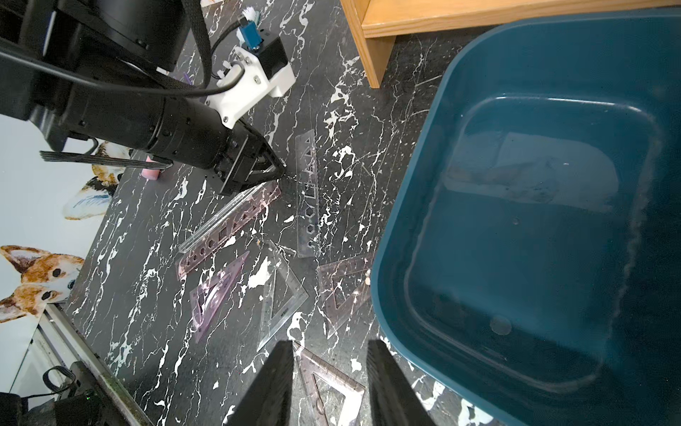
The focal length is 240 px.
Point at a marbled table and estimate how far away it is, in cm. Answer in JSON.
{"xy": [147, 332], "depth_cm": 36.5}
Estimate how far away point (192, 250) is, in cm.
37.0
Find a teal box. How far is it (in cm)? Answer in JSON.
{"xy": [390, 236], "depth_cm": 17.8}
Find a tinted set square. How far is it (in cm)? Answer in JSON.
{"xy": [332, 387], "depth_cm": 23.1}
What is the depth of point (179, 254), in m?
0.381
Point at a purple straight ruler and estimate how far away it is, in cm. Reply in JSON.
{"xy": [228, 221], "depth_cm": 35.3}
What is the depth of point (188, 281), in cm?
35.6
